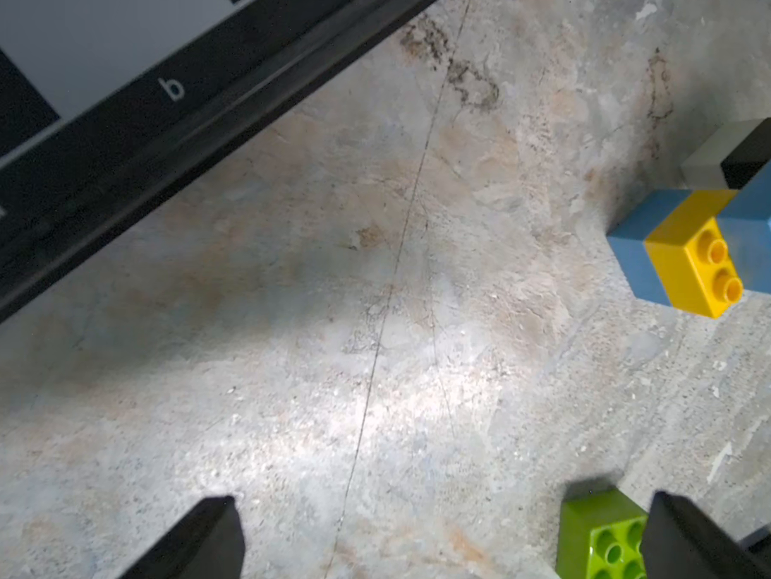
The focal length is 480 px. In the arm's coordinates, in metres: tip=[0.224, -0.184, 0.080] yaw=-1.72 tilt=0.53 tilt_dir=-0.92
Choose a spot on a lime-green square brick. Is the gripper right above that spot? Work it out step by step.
Lime-green square brick: pixel (601, 568)
Spot straight below the gripper: (359, 386)
Gap right in the picture ~ 0.093 m
Gap up in the picture ~ -0.078 m
Picture right, in the arm's axes = (cos(yaw), sin(yaw)) = (cos(-1.72), sin(-1.72)) = (-0.149, -0.989)
Picture up, in the arm's axes = (-sin(yaw), cos(yaw)) = (0.989, -0.149)
Move = gap right * picture right + gap up * picture up = 0.093 * (-0.149, -0.989) + (-0.078) * (0.989, -0.149) = (-0.091, -0.080) m
Goal = tip + move = (0.224, -0.184) + (-0.091, -0.080) = (0.133, -0.264) m
Length of the move = sqrt((-0.091)**2 + (-0.080)**2) = 0.121 m
Lined up (within 0.02 m)? 0.121 >= 0.02, so no
